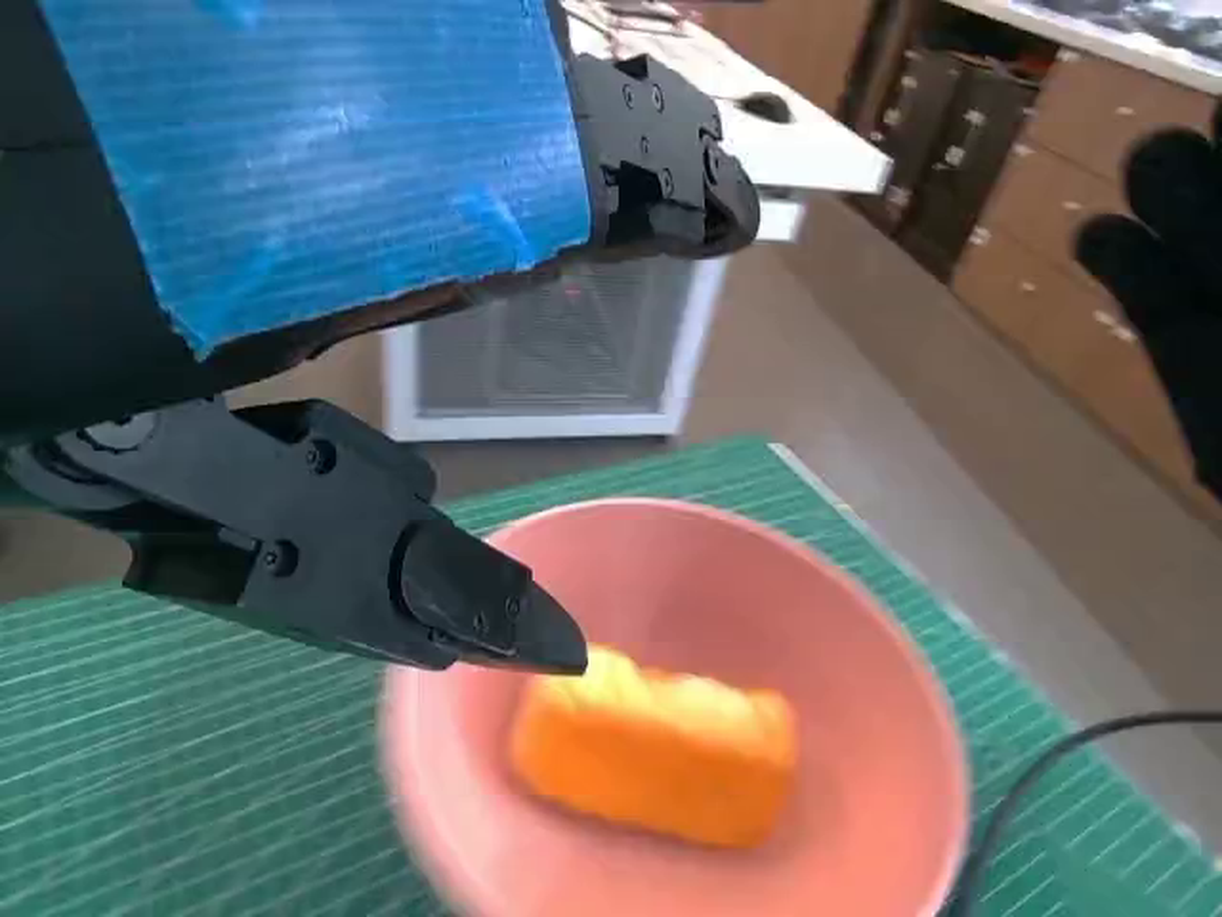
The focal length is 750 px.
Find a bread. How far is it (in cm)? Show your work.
Position in the image: (659, 746)
Edge pixels: (516, 710), (795, 782)
Span in pixels = √((795 − 516)² + (782 − 710)²) = 288 px
Real span ≈ 10.5 cm
Depth = focal length × real span ÷ span in pixels = 750 × 10.5 ÷ 288 = 27.3 cm
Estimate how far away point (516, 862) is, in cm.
22.3
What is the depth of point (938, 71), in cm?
277.3
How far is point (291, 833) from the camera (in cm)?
28.2
